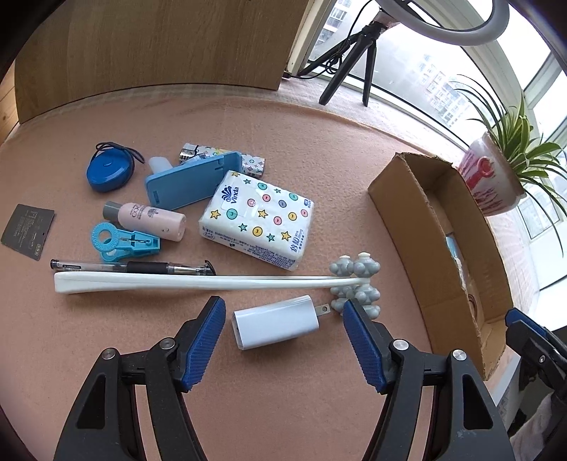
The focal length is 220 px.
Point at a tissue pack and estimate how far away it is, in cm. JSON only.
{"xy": [257, 219], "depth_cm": 14.5}
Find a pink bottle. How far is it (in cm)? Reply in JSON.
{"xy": [149, 217], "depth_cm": 13.1}
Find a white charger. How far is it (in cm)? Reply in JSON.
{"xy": [274, 326], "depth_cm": 11.3}
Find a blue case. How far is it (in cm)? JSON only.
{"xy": [191, 184], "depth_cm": 15.1}
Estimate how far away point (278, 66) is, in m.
0.256
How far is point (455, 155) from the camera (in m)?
0.508
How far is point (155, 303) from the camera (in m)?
0.126
